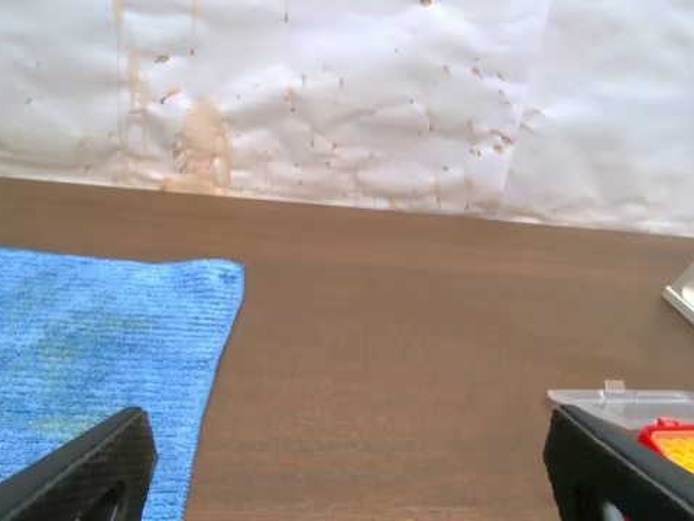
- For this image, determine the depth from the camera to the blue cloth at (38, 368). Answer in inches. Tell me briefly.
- Looks like 12.3 in.
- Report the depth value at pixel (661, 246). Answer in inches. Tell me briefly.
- 25.0 in from the camera.
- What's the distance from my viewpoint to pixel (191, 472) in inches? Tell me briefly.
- Depth: 10.4 in.
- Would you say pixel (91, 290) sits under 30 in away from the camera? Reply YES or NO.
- YES
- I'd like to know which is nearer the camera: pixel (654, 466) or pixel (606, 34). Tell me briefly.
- Pixel (654, 466) sits closer.
